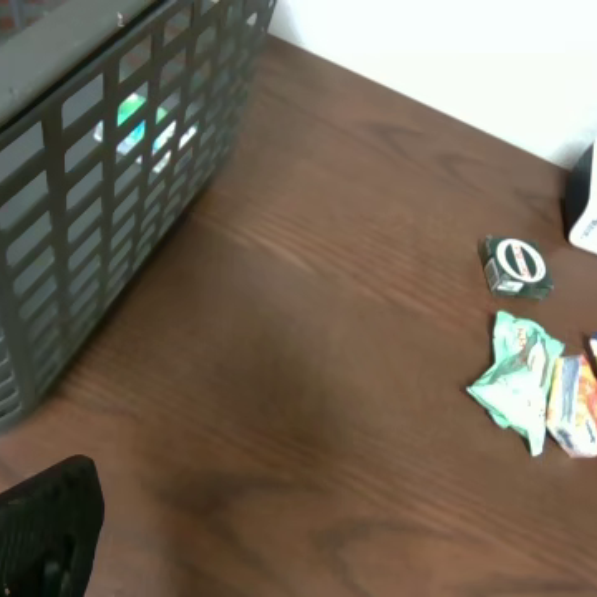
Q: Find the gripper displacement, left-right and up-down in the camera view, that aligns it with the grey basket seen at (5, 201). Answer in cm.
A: 12 centimeters left and 2 centimeters up, roughly.
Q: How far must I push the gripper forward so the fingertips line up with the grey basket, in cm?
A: 11 centimeters ahead.
